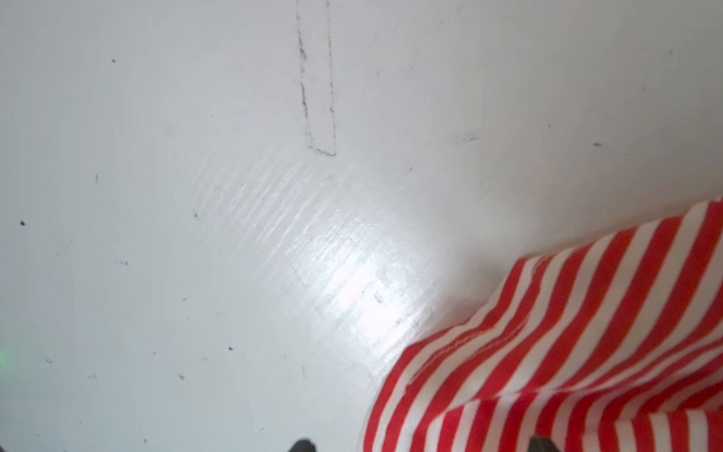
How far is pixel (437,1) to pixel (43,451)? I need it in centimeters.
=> My estimate is 28.0 centimeters.
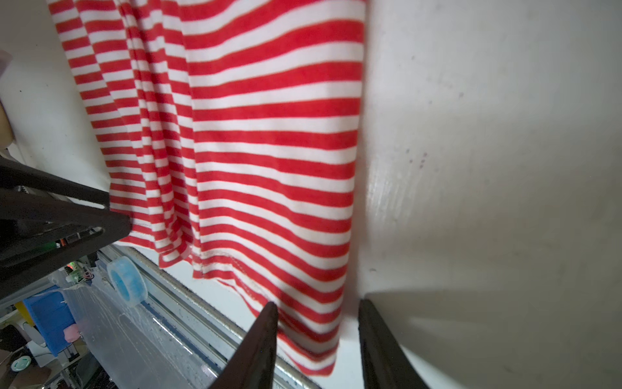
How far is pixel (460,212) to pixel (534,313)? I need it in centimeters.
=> My estimate is 3.6 centimeters.
